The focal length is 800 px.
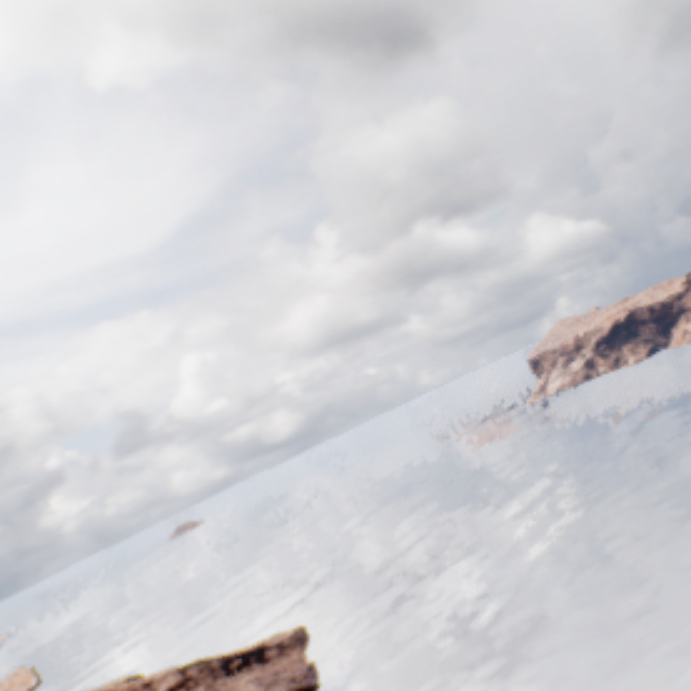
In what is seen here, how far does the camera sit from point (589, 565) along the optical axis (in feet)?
244

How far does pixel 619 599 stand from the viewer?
6350 cm

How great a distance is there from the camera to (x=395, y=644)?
81.4 meters

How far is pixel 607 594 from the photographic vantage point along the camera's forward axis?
216ft

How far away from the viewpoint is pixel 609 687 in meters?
51.5

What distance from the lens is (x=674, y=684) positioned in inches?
1874

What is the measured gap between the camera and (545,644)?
6301 cm

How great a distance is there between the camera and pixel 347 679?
7886 centimetres

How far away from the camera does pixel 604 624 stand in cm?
6072
